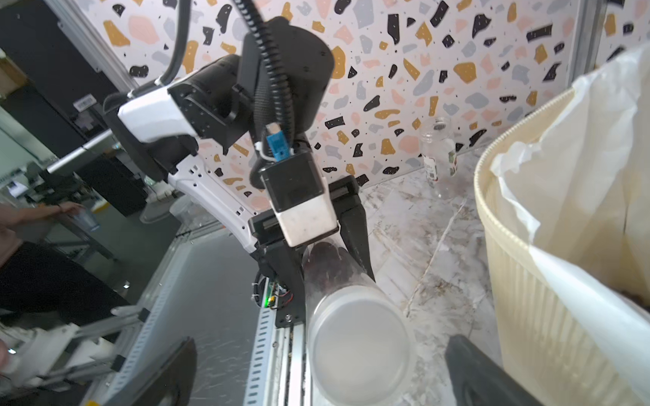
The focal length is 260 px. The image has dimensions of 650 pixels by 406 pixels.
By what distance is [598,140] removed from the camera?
0.219 meters

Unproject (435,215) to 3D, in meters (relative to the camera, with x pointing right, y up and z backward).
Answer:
(0.242, -0.026, -0.563)

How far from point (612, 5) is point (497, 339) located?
2.187 ft

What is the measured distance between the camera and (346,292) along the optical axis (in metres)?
0.125

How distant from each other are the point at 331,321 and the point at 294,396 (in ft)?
1.271

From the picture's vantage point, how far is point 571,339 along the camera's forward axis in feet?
0.498

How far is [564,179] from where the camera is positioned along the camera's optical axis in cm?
22.8

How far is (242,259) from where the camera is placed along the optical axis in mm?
716

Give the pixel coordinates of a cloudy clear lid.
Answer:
[359, 355]

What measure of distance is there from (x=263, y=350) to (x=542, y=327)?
0.456 meters

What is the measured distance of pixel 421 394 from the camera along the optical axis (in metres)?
0.356

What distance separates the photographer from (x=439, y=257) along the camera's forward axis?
0.489 metres

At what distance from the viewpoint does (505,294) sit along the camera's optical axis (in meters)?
0.205

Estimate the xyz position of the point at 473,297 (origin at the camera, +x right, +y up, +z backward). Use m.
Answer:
(0.241, -0.143, -0.417)

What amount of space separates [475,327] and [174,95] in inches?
20.14

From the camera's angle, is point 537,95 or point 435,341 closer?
point 435,341

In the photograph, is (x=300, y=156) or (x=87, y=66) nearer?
(x=300, y=156)

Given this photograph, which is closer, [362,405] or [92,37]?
[362,405]
